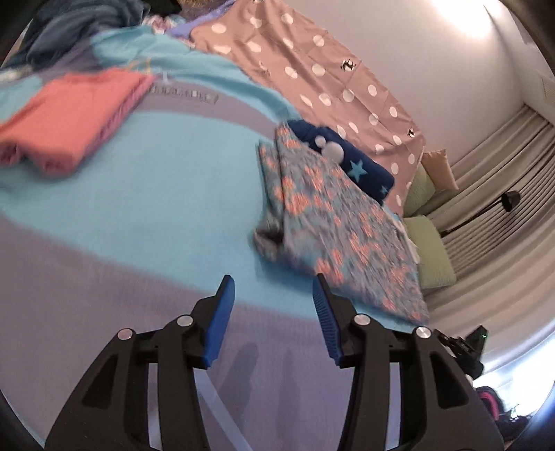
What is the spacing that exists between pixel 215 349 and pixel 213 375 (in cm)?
5.9

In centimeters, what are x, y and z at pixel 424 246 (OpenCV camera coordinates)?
(94.8, 13.1, 110.8)

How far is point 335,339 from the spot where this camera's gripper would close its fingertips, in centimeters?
6.5

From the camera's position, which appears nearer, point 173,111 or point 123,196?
point 123,196

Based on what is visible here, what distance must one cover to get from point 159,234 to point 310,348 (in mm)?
149

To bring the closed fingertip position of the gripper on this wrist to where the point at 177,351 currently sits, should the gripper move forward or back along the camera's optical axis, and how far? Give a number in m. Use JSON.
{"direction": "back", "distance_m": 0.075}

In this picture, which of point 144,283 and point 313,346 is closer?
point 144,283

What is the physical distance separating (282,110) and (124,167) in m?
0.509

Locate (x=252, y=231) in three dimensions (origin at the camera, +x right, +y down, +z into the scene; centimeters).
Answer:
(-1.9, 0.5, 18.6)

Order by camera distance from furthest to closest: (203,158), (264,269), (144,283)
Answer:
(203,158) → (264,269) → (144,283)

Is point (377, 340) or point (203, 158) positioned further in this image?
point (203, 158)

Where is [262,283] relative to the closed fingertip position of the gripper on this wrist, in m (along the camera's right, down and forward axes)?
(-0.010, 0.010, 0.031)

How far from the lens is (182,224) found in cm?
15.6

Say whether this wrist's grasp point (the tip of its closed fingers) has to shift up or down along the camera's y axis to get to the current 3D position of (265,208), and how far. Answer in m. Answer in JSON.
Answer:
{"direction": "up", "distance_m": 0.052}

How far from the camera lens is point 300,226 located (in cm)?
21.2

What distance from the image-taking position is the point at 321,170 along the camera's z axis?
336mm

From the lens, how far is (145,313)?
0.345 feet

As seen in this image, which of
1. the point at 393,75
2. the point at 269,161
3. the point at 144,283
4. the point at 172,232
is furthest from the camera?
the point at 393,75

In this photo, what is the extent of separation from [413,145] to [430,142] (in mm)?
304

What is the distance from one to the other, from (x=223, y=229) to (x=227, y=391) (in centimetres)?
12.3

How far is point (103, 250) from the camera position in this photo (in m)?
0.115

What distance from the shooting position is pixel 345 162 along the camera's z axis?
0.533 meters

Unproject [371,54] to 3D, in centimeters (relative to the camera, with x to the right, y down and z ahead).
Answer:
(55.9, -99.0, 84.0)

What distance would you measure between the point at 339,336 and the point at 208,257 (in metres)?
0.111

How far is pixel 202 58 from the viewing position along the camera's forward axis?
1.381 feet

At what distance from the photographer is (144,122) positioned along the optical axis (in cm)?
24.2

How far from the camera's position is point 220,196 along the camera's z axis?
19.2 cm
